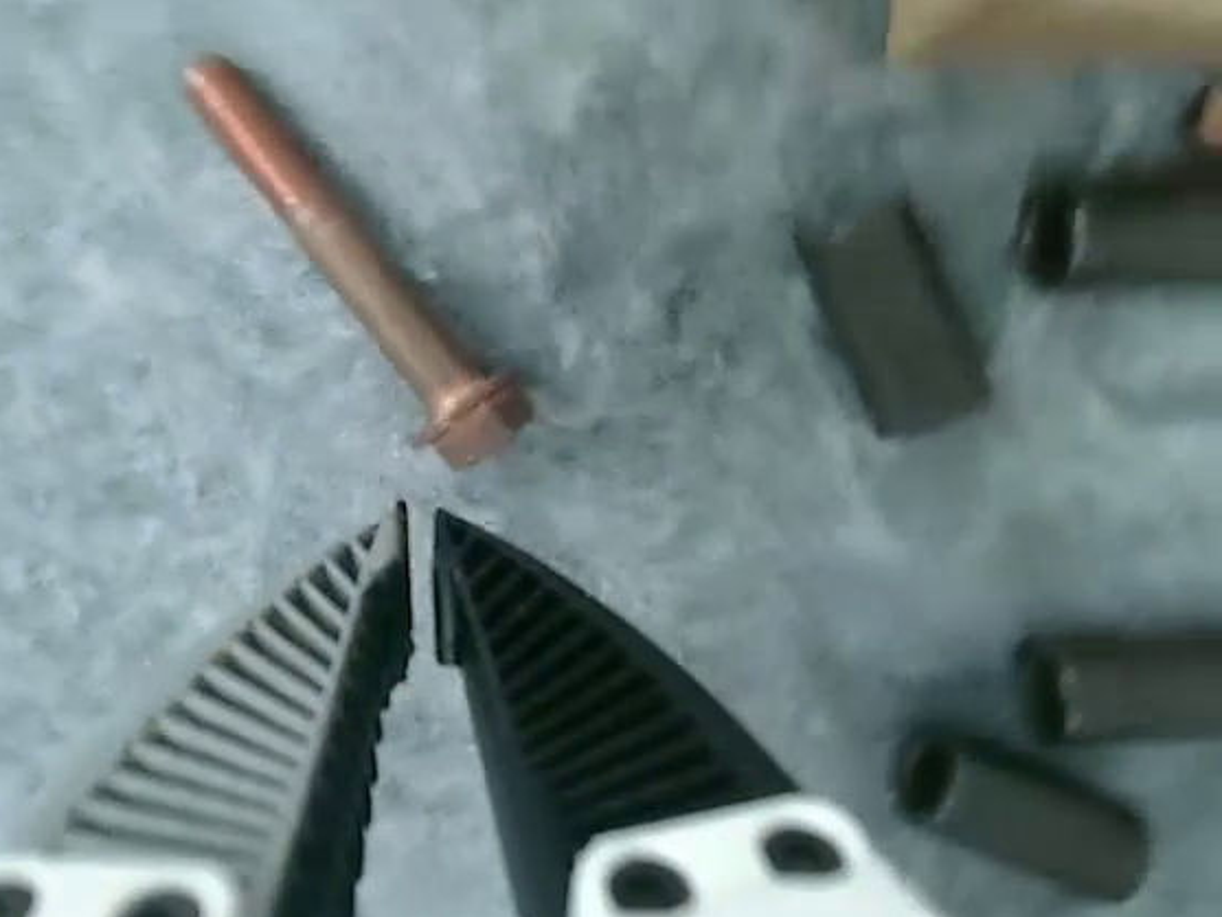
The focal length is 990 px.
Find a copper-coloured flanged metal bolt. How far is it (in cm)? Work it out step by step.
Position in the image: (352, 259)
Edge pixels: (187, 89), (504, 447)
Size in pixels = sqrt((504 - 187)**2 + (447 - 89)**2) = 478 px
Physical size ~ 7.3 cm
Distance = focal length * physical size / size in pixels = 990 * 7.3 / 478 = 15.1 cm
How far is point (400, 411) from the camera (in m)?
0.158
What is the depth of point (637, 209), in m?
0.152
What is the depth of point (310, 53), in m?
0.153
